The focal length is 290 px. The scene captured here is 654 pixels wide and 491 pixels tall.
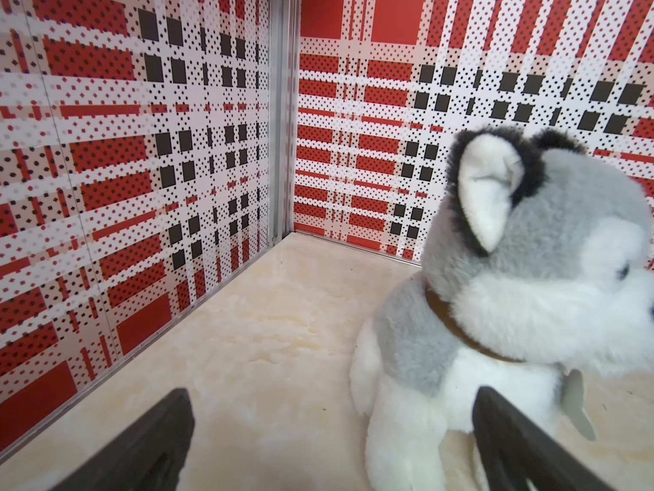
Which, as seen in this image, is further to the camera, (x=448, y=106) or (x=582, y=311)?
(x=448, y=106)

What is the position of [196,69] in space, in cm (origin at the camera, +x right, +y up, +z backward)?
(-15.0, 19.0, -33.0)

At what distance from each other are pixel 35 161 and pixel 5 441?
219 mm

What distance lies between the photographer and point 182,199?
0.359 metres

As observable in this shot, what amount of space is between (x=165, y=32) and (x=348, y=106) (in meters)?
0.271

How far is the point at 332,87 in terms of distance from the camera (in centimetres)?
46.9

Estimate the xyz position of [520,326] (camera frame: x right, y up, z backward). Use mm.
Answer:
(92, -36, -139)

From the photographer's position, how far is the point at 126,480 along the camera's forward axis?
69 millimetres

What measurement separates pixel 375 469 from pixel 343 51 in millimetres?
487

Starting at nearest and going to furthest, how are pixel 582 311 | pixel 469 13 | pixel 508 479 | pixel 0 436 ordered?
1. pixel 508 479
2. pixel 582 311
3. pixel 0 436
4. pixel 469 13

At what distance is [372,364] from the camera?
0.232 m

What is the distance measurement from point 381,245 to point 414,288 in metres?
0.354

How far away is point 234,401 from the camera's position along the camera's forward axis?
0.256 m

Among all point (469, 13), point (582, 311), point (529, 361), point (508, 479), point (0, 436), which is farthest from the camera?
point (469, 13)

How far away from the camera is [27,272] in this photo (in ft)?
0.763

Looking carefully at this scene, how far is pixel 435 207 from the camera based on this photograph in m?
0.497

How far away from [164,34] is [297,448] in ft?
1.228

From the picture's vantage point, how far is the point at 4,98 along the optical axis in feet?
0.642

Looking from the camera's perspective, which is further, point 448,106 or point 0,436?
point 448,106

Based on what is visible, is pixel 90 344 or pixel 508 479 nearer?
pixel 508 479

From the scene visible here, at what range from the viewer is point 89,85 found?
0.238m

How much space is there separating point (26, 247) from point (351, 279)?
0.343m

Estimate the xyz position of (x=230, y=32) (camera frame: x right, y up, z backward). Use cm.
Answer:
(-12.2, 25.5, -36.6)
